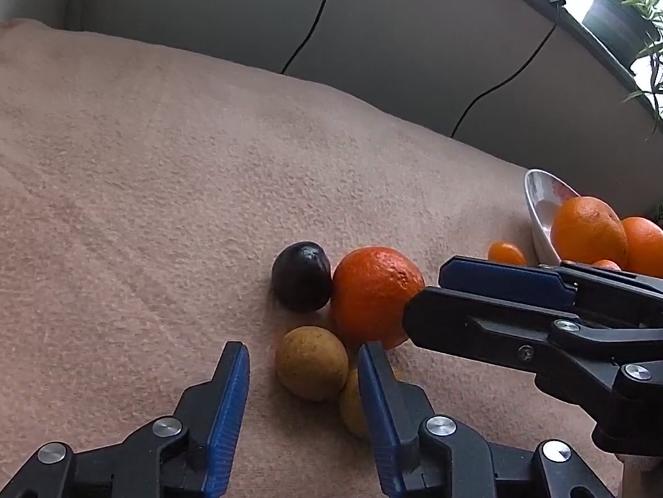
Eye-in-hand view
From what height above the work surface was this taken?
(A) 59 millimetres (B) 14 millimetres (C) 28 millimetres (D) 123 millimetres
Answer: D
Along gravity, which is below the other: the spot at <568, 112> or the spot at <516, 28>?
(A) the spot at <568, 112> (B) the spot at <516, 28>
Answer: A
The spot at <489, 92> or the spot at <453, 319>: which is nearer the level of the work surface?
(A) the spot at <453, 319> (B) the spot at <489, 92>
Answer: B
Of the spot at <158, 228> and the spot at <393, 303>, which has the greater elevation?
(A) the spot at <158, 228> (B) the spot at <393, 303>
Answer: B
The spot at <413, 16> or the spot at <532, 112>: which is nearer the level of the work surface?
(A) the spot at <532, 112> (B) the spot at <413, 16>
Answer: A
